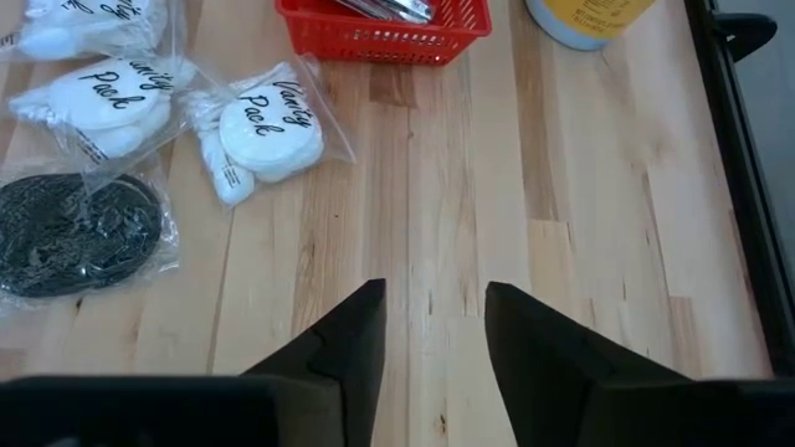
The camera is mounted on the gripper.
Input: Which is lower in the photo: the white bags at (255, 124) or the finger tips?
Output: the finger tips
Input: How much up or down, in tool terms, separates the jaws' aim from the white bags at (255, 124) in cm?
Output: up by 2.5 cm
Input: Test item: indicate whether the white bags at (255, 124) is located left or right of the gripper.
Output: left
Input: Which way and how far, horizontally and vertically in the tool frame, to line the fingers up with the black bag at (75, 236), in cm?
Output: left by 19.7 cm, down by 3.1 cm
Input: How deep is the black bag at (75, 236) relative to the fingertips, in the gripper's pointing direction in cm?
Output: 11.7 cm
